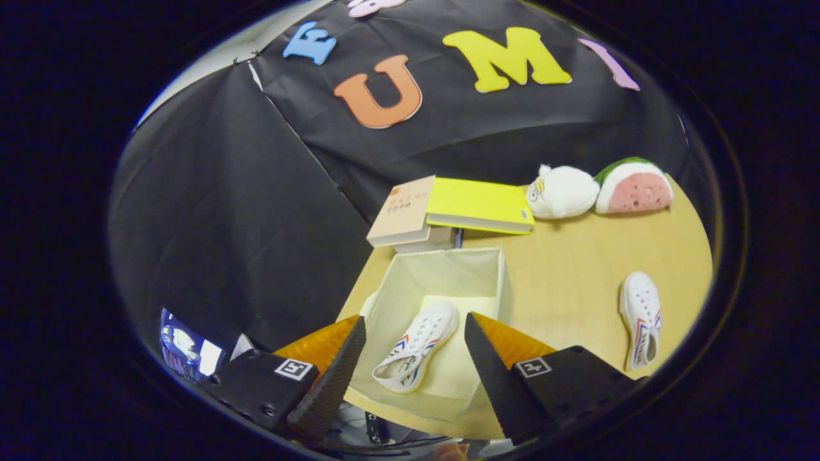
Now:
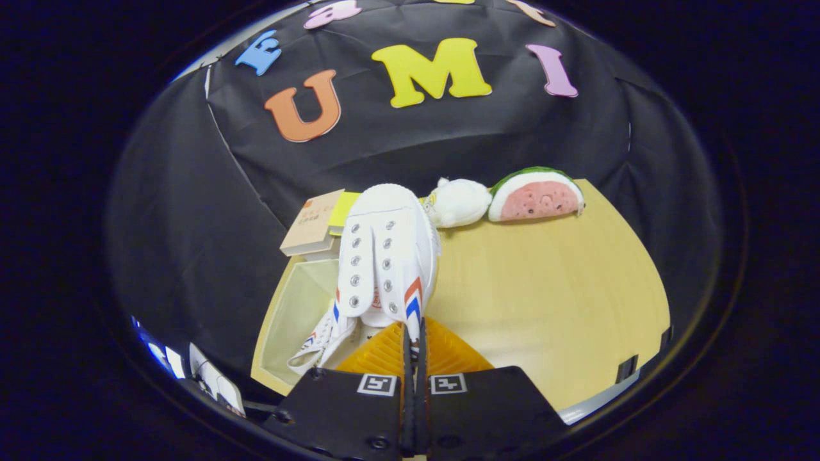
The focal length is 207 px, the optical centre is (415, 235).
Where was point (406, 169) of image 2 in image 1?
[494, 156]
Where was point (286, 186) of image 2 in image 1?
[365, 174]
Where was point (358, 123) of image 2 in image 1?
[442, 108]
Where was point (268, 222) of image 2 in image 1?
[346, 212]
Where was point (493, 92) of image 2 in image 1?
[573, 81]
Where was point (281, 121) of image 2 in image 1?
[356, 108]
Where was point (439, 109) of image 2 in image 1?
[525, 95]
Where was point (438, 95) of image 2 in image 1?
[522, 80]
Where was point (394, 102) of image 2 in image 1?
[479, 87]
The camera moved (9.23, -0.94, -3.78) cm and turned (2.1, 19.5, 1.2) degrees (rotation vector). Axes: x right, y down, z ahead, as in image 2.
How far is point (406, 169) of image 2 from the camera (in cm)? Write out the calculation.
In image 1: (494, 156)
Lens distortion: too large to triangulate
Depth by eye ≈ 70.2 cm
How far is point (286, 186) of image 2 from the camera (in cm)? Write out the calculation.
In image 1: (365, 174)
Lens distortion: too large to triangulate
Depth by eye ≈ 73.4 cm
